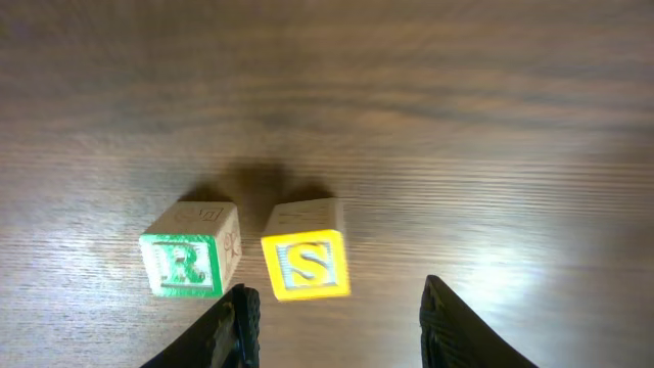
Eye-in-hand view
> What's the additional depth of the surface at column 122, row 312 compared with the surface at column 346, row 286?
The surface at column 122, row 312 is farther by 0.05 m.
> What's the depth of the surface at column 179, row 205 in this frame?
Estimated at 0.15 m.
> Guess how far the surface at column 142, row 106 is from the lens.
Around 0.14 m.
> Please report the distance between the lens and the surface at column 428, row 171.
Depth: 0.15 m.
> What depth does the camera see the surface at column 215, row 156 at?
The surface at column 215, row 156 sits about 0.15 m away.
> Find the real distance, not the image one, between the surface at column 346, row 286 and the surface at column 81, row 243.
0.14 m or so.
> Tell me the distance between the surface at column 142, row 106 and the surface at column 428, row 171.
My estimate is 0.13 m.
